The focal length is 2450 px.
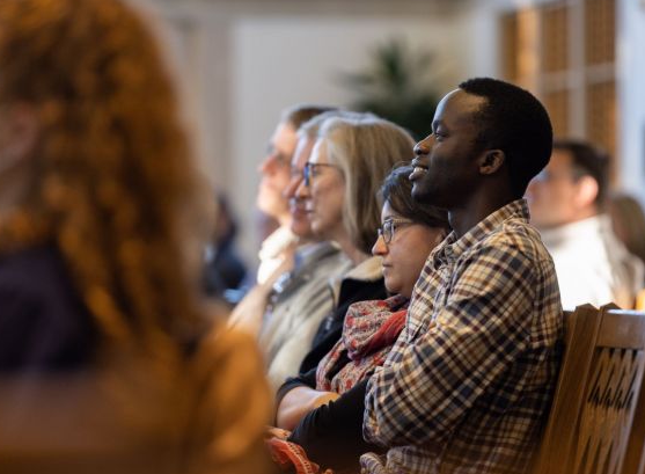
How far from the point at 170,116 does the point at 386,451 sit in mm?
2512

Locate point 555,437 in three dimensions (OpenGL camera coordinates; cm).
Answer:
(43, -37, -451)

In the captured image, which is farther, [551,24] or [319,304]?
[551,24]

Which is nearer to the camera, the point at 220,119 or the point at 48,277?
the point at 48,277

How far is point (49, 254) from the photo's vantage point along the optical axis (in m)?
2.62

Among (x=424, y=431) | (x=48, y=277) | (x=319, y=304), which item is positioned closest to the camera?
(x=48, y=277)

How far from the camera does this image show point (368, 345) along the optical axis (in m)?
5.43

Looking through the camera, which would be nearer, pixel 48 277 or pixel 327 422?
pixel 48 277

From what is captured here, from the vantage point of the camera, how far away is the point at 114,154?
264cm

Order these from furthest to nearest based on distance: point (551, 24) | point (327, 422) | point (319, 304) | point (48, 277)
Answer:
point (551, 24)
point (319, 304)
point (327, 422)
point (48, 277)

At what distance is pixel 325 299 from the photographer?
6.83 m

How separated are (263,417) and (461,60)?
24103 millimetres

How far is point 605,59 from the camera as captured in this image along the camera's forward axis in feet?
70.7

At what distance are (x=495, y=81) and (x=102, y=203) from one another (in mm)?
2268

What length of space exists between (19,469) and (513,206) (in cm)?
236

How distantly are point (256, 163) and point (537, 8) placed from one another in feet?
14.0

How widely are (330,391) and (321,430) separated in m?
0.45

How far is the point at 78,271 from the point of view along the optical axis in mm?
2585

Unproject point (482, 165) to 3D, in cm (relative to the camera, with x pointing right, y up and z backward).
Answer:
(31, 14, -476)

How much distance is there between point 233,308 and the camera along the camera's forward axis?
29.7 feet

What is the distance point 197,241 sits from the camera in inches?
110

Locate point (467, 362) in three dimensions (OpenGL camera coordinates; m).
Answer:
(0.25, -0.22, -4.31)

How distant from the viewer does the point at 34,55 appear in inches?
105
